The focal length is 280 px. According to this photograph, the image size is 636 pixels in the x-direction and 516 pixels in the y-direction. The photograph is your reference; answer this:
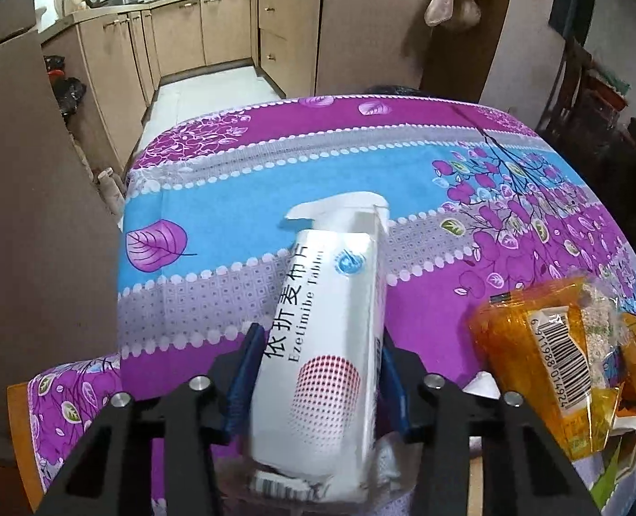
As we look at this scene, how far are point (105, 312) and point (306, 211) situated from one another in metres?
0.577

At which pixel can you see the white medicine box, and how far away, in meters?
(324,353), 0.091 meters

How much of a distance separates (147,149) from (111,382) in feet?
0.684

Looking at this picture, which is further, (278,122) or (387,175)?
(278,122)

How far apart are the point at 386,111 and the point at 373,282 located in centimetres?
24.3

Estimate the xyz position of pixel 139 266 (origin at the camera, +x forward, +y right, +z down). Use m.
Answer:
(0.138, -0.105, 0.004)

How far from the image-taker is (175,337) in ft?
0.386

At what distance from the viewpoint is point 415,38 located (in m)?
0.809

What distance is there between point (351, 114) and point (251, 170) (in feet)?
0.440

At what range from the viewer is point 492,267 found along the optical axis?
155mm

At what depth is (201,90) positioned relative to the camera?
1.559m

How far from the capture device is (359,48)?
2.667ft

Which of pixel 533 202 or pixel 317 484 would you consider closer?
pixel 317 484

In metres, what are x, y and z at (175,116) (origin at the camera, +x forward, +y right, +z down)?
(1.317, -0.836, -0.842)

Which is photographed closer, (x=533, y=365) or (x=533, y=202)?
(x=533, y=365)

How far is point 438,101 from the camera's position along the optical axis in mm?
319

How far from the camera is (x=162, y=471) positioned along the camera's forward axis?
80 millimetres

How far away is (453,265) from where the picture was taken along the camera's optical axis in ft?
0.506
